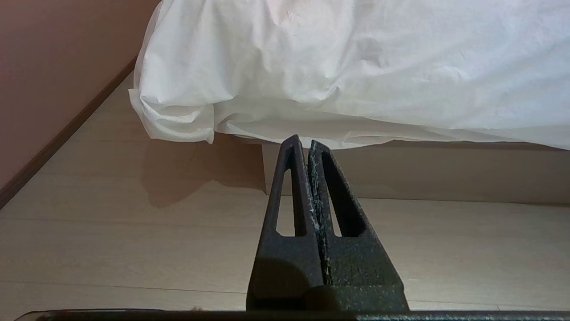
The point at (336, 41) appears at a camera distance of 516 millimetres.
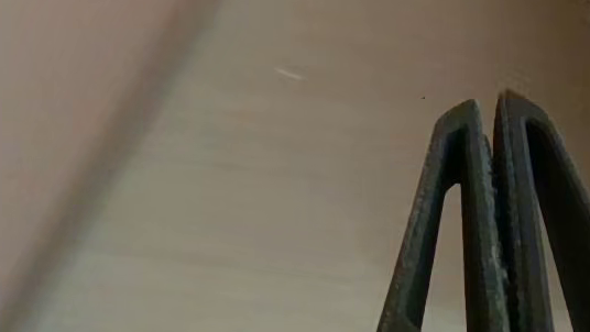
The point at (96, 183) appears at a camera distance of 1089 millimetres.
